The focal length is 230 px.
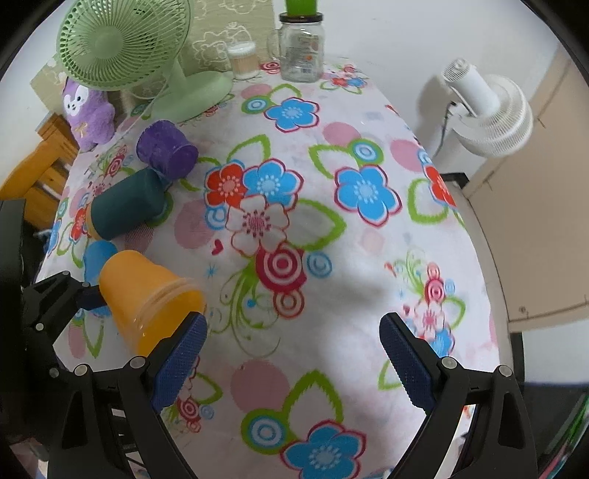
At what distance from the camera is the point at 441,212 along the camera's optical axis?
0.24 meters

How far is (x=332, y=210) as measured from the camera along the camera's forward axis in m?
0.24

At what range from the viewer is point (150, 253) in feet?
0.79

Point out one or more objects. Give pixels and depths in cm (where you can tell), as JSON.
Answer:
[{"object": "table", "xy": [368, 258], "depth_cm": 22.4}, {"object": "jar", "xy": [302, 48]}, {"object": "green fan", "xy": [121, 41]}]

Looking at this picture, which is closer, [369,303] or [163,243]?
[369,303]

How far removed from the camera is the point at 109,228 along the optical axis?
8.42 inches

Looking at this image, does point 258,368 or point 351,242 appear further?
point 351,242

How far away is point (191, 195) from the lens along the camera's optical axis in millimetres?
262

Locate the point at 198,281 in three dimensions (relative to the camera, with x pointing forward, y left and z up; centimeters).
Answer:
(22.5, 10.1, -3.1)

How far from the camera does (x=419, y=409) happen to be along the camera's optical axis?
168mm

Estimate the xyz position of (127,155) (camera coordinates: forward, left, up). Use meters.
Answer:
(0.306, 0.305, 0.177)

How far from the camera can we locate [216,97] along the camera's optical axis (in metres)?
0.33

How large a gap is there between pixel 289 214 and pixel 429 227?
0.546 feet

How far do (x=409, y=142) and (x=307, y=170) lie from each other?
17.0 centimetres

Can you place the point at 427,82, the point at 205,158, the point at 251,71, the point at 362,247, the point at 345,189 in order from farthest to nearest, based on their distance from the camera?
the point at 427,82
the point at 251,71
the point at 205,158
the point at 345,189
the point at 362,247

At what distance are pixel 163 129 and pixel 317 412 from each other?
371 mm

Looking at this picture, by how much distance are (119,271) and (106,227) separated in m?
0.14

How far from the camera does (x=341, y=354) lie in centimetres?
19.5
